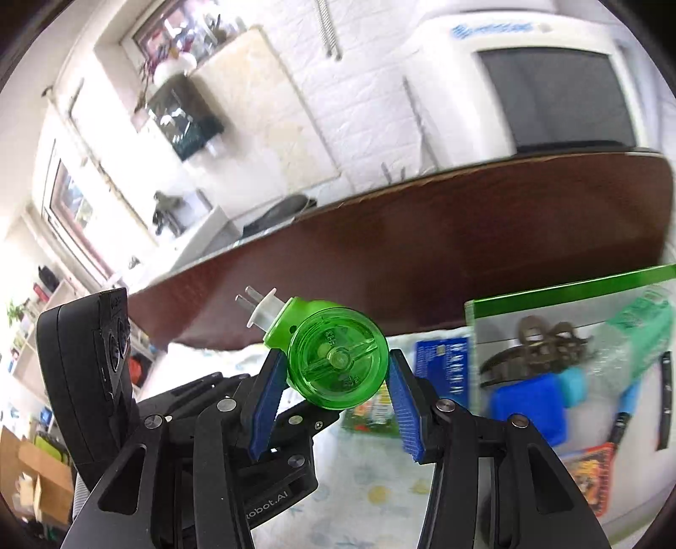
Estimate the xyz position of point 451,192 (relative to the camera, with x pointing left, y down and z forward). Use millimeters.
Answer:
(-73, -61, 147)

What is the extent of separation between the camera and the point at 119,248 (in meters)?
1.054

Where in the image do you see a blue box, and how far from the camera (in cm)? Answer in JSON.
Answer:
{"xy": [528, 406], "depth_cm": 12.3}

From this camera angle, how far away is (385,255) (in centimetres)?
19.4

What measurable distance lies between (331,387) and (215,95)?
78.8 cm

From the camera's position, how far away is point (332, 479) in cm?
19.5

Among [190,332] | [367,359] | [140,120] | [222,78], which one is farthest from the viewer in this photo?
[140,120]

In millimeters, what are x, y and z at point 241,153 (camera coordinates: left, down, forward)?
(279, -397, 662)

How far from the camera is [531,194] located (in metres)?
0.129

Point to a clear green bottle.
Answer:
(338, 365)

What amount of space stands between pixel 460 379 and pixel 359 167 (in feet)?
2.031

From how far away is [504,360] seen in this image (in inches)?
7.22

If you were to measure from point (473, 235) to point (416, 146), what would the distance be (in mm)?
547

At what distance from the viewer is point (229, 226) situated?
846 millimetres

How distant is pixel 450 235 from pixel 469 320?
6.8 centimetres

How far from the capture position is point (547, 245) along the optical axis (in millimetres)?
150

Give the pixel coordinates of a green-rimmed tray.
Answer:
(571, 292)

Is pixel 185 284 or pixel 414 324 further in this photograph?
pixel 185 284

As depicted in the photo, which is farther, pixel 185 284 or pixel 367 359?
pixel 185 284

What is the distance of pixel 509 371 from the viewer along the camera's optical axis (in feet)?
0.578
